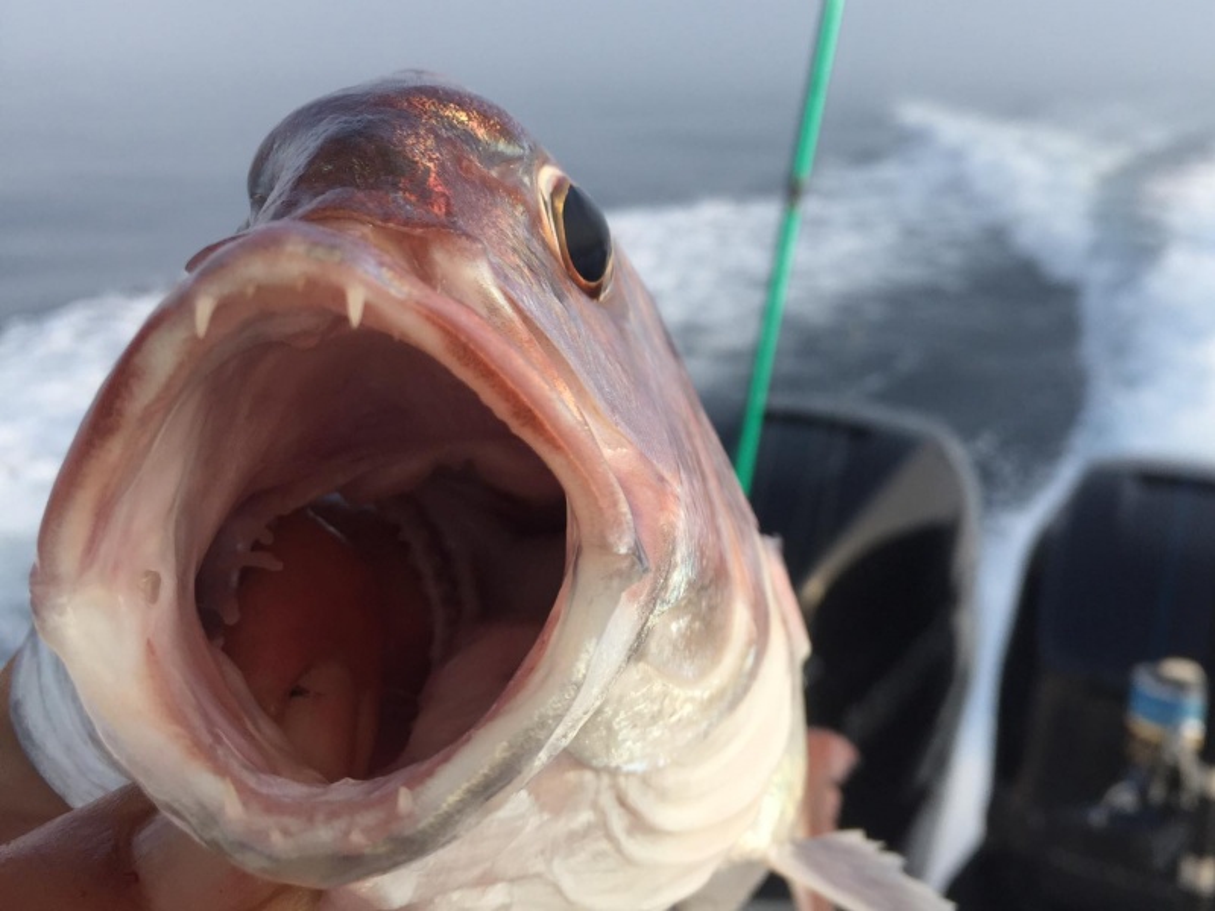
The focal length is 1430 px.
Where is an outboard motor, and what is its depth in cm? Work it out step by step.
Pixel: (878, 597)
Edge pixels: (851, 410), (919, 870)
Apparent size = √((919 − 851)² + (870 − 410)²) = 465 px
Actual size ≈ 55.0 cm
Distance = focal length × actual size / apparent size = 1430 × 55.0 / 465 = 169.1 cm
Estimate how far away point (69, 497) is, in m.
0.483
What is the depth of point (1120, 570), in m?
1.549
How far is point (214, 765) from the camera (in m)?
0.496
